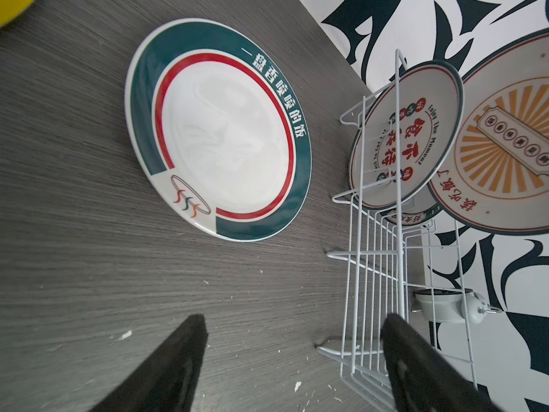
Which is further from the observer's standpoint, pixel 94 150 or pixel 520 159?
pixel 520 159

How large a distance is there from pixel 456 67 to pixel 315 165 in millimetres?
469

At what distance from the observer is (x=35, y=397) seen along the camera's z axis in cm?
13.8

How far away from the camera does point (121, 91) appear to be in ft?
0.604

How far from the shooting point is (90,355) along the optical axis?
0.154 metres

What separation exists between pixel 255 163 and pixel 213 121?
0.193 ft

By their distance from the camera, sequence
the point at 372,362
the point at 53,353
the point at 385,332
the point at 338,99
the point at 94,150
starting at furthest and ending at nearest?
the point at 338,99 > the point at 372,362 > the point at 94,150 > the point at 53,353 > the point at 385,332

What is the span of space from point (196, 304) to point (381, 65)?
0.596 metres

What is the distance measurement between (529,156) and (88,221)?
41.3 cm

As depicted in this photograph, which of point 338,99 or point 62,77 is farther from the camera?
point 338,99

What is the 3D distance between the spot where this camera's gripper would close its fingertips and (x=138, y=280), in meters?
0.132

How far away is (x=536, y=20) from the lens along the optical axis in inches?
15.36

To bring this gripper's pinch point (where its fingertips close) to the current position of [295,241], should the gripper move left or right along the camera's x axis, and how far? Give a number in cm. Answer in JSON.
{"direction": "right", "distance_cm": 2.2}

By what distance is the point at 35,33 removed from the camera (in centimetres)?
15.4

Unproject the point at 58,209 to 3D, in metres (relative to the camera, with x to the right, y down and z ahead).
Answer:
(-0.134, 0.002, 0.153)

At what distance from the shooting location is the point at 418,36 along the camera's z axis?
0.447 metres

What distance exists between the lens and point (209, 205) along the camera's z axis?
21.0cm

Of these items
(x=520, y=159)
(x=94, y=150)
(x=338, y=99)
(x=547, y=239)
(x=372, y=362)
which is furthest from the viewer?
(x=547, y=239)

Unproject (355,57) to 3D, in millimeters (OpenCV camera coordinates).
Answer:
(186, -317, 504)

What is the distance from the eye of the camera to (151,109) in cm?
18.6

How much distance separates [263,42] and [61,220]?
282 millimetres

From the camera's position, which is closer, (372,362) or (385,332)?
(385,332)

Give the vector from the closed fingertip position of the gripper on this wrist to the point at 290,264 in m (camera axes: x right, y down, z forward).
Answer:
(0.014, 0.020, 0.188)

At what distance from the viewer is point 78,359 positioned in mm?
150

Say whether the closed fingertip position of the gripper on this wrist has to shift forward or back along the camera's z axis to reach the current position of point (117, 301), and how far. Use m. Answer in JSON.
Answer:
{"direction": "forward", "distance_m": 0.070}

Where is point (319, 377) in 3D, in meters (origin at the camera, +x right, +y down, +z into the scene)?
(0.059, 0.203, 0.296)

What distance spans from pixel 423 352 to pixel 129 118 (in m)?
0.197
